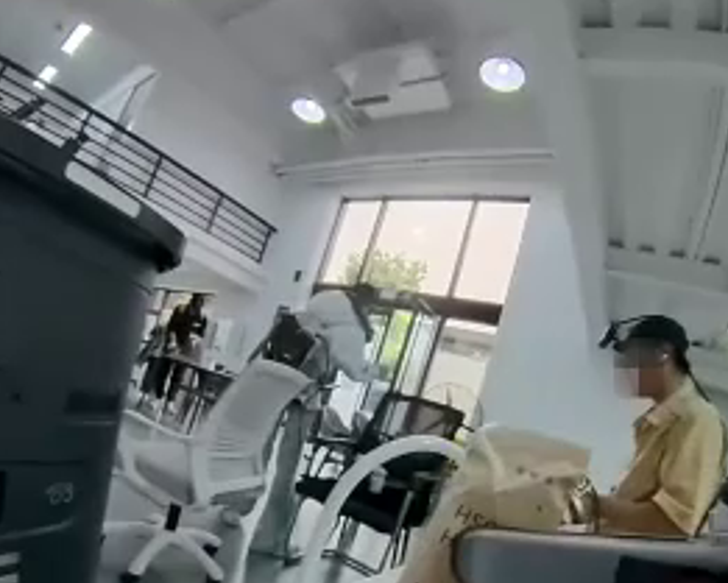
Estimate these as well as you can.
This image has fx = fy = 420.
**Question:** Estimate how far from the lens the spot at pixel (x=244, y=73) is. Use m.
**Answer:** 5.82 m.

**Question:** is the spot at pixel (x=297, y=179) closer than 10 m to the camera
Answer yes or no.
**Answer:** Yes.

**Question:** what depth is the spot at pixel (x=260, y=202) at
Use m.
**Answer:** 6.72 m.

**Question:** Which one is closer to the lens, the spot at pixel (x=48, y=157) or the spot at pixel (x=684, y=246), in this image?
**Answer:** The spot at pixel (x=48, y=157).

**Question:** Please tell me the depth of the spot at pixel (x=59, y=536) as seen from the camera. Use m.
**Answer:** 0.51 m.

